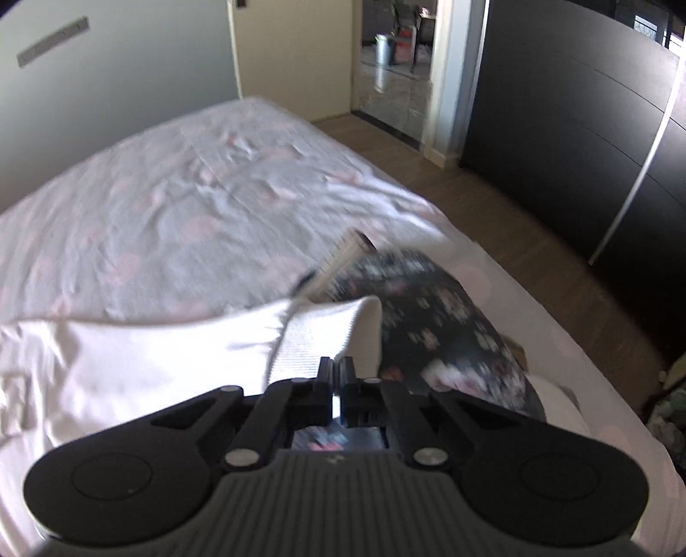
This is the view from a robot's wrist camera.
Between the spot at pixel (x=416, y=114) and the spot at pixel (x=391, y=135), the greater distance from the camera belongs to the spot at pixel (x=416, y=114).
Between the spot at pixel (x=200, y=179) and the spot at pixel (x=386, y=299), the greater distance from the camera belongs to the spot at pixel (x=200, y=179).
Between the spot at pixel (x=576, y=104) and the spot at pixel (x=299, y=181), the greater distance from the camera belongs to the spot at pixel (x=576, y=104).
